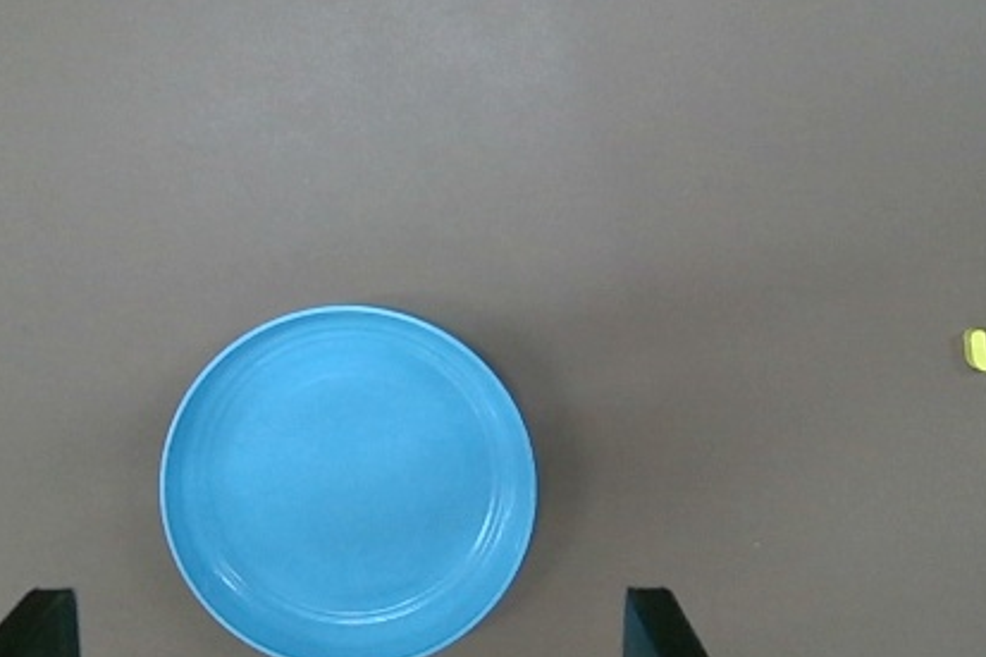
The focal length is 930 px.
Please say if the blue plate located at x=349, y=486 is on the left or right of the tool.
Left.
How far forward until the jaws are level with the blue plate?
334 mm.
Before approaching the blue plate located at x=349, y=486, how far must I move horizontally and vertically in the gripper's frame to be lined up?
Left: 25 mm, then down: 93 mm.
